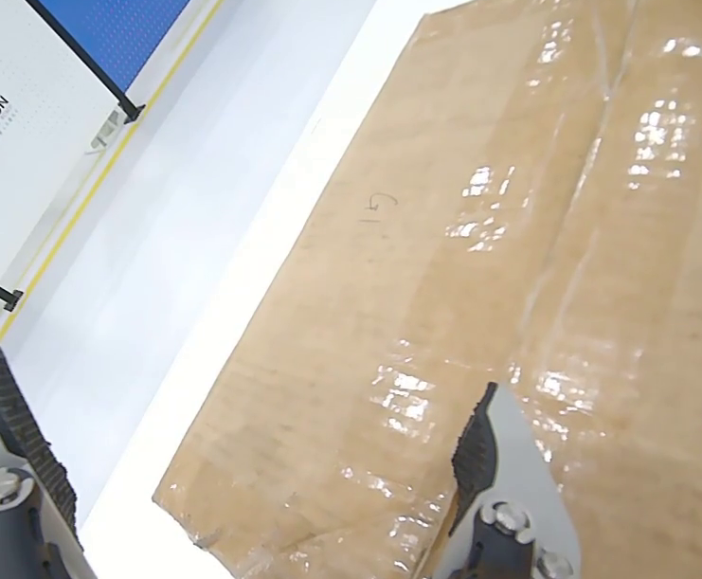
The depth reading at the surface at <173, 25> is three hundred fourteen centimetres.
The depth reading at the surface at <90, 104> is two hundred sixty-nine centimetres.
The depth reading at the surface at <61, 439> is one hundred forty-eight centimetres.
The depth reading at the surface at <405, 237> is twenty-one centimetres.
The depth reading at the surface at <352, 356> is eighteen centimetres.
